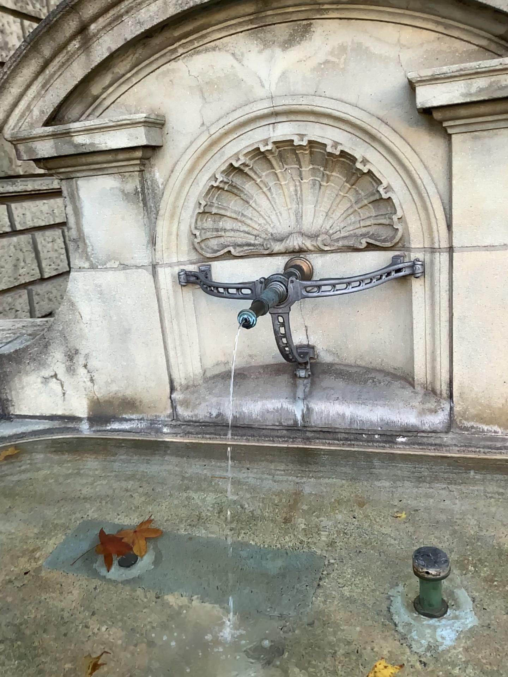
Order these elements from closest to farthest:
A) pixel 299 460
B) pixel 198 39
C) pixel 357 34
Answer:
pixel 357 34 → pixel 198 39 → pixel 299 460

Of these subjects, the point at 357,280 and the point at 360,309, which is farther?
the point at 360,309

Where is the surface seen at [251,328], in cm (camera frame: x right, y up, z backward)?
(-1, 1, -193)

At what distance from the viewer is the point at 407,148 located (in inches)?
59.9

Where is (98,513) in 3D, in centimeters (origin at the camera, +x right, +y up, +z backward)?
(-56, -66, -205)

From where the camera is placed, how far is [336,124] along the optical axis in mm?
1558

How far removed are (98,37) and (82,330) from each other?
0.93 meters

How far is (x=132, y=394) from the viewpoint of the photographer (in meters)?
1.99

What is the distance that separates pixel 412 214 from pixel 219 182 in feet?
1.95

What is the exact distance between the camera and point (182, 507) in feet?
6.35

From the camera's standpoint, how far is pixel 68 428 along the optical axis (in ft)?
6.90

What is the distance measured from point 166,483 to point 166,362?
17.8 inches

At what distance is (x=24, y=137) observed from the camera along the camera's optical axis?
1735 mm

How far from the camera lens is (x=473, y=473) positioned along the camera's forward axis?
5.63 feet

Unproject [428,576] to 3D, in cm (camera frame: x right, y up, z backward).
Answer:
(38, -54, -123)

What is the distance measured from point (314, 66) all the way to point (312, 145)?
206 mm

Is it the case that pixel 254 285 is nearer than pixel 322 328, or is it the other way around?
pixel 254 285

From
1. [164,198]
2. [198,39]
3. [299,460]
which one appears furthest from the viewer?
[299,460]

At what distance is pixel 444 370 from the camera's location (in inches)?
65.3

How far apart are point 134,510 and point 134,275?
2.79ft

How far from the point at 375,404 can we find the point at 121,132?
3.69 ft

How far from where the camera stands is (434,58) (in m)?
1.44

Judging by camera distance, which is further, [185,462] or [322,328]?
[185,462]
